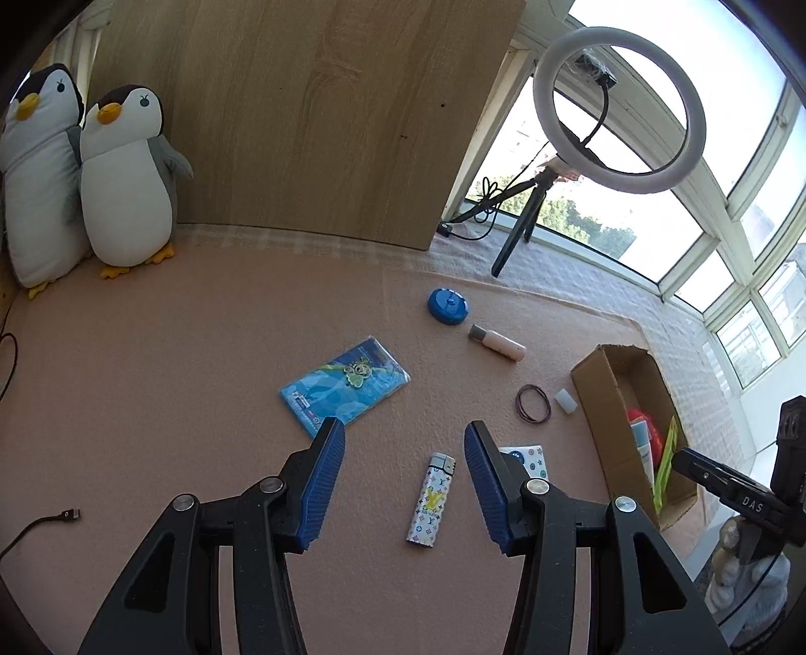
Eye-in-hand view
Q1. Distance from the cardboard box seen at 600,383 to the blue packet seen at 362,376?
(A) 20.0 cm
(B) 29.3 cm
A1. B

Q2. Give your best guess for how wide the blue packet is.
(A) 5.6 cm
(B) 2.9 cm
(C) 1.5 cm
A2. A

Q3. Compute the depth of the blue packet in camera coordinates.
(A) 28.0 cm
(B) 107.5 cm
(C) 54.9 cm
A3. A

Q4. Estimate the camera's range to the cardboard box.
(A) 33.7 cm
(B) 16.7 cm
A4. A

